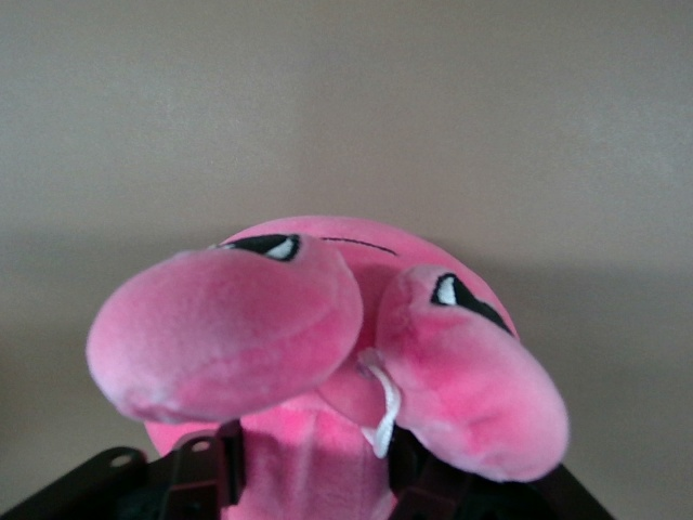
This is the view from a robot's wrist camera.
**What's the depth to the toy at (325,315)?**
about 3.9 in

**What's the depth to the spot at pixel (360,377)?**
about 4.7 in

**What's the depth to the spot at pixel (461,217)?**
about 9.6 in

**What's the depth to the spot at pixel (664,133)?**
about 9.1 in

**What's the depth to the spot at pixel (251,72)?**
about 9.3 in

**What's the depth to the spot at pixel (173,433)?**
about 6.7 in

